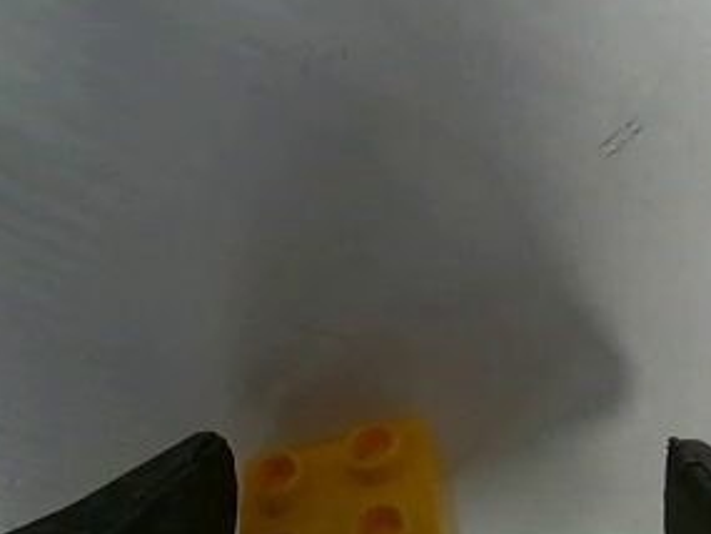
Would you say the spot at pixel (622, 383) sits under 0.3 m away from the camera?

Yes

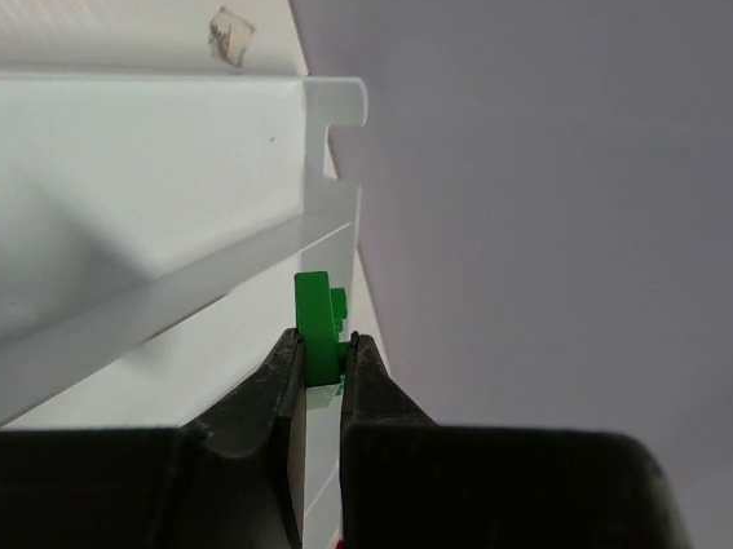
Would you say the green lego at (318, 322) sits under 0.3 m away from the camera?

Yes

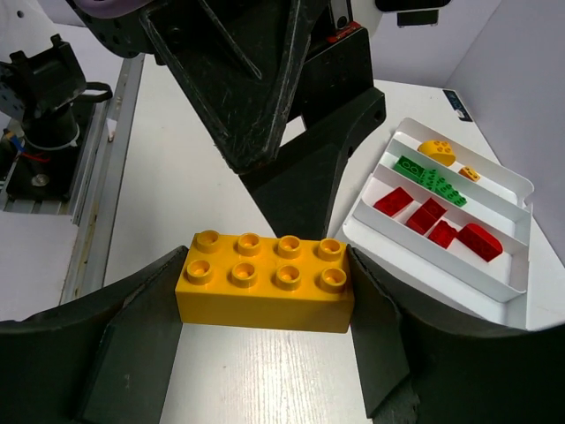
Would you say the yellow-orange brick at (265, 281) sits under 0.052 m away from the camera?

No

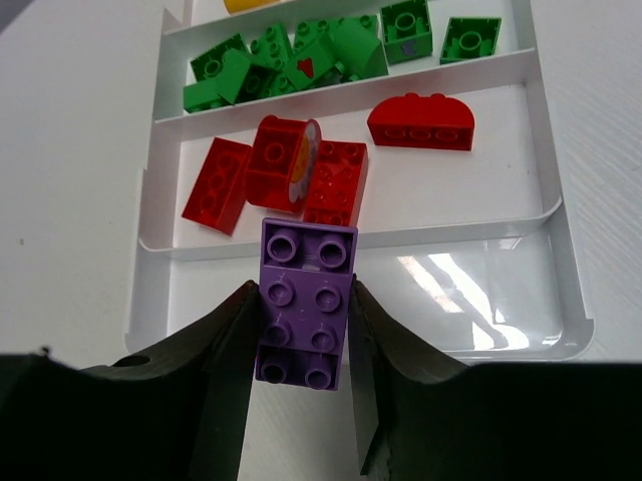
Would you say the white tray at (562, 256) sits under 0.1 m away from the camera?

No

